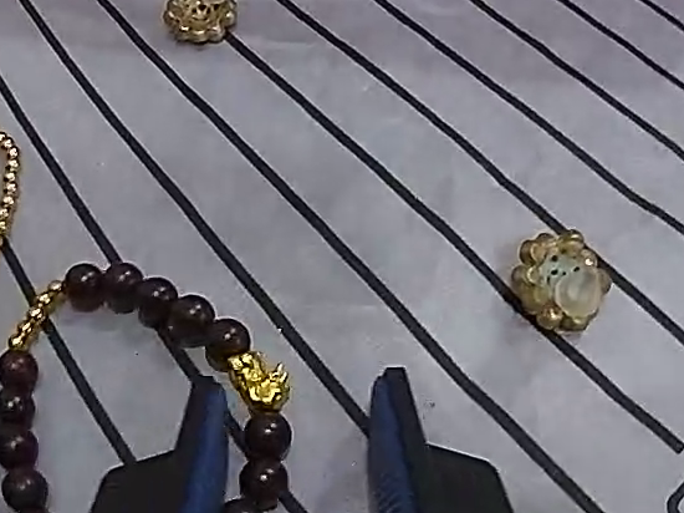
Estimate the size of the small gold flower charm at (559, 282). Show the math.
True size ~ 1.9 cm
Edges: (531, 238), (587, 325)
Apparent size = sqrt((587 - 531)**2 + (325 - 238)**2) = 103 px
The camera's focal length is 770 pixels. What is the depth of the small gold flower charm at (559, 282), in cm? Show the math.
Distance from the camera = focal length * true size / apparent size = 770 * 1.9 / 103 = 14.2 cm
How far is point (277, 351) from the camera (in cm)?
13.7
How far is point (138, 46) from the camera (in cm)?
19.5
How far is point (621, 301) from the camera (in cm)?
13.6
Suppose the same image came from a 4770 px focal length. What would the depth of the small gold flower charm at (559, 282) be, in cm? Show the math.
Distance from the camera = focal length * true size / apparent size = 4770 * 1.9 / 103 = 88.0 cm
